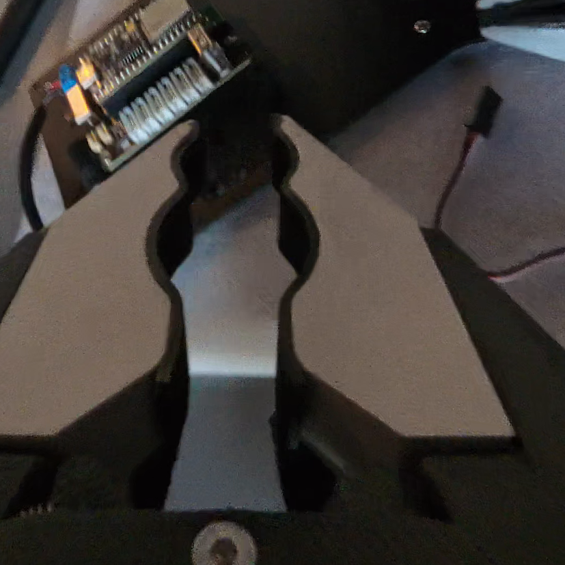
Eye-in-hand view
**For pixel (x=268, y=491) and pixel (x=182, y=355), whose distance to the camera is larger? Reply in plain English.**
Pixel (x=268, y=491), it's more distant.

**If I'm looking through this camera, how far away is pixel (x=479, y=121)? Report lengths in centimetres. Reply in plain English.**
Close to 16.6 cm.

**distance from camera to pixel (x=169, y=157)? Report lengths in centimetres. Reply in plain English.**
It's about 11.0 cm away.

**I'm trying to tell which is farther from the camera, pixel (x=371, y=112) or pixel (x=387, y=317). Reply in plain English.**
That would be pixel (x=371, y=112).

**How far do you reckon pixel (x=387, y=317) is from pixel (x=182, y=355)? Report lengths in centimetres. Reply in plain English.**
Just about 3.0 cm.

